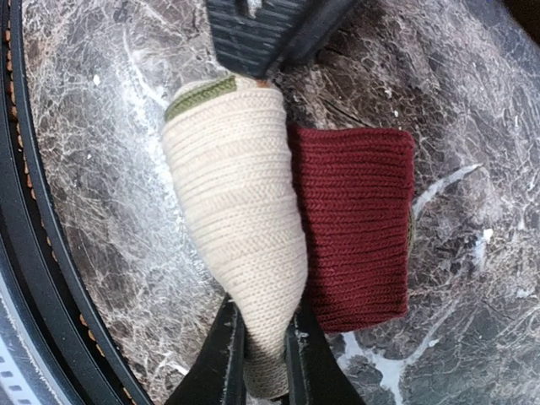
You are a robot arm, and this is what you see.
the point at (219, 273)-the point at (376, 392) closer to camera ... the point at (219, 273)
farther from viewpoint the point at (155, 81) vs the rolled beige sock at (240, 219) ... the point at (155, 81)
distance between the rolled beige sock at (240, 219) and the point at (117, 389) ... 12.3 cm
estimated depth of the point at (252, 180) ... 6.9 cm
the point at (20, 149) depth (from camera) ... 11.2 cm
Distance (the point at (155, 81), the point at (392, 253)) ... 10.8 cm
